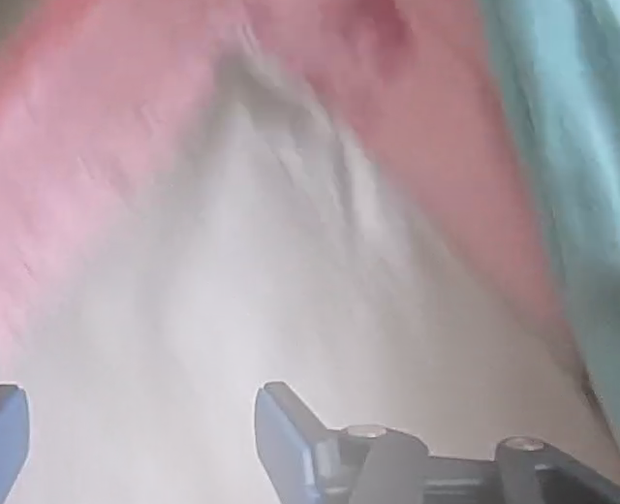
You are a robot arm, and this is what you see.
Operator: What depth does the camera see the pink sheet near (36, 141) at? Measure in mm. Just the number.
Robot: 473
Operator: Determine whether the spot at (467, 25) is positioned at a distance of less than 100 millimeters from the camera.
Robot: No
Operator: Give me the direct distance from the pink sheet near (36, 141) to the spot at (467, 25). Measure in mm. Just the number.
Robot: 335
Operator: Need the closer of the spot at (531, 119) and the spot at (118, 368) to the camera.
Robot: spot at (531, 119)
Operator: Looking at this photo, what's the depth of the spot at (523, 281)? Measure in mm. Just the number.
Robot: 202
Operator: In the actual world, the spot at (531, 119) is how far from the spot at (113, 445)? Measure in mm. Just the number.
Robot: 214
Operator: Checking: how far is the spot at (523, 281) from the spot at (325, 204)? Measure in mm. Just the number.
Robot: 79
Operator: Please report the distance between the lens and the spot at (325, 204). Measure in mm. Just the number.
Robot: 252
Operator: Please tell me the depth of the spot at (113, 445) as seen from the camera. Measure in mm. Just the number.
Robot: 295
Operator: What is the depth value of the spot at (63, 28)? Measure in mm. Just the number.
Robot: 506
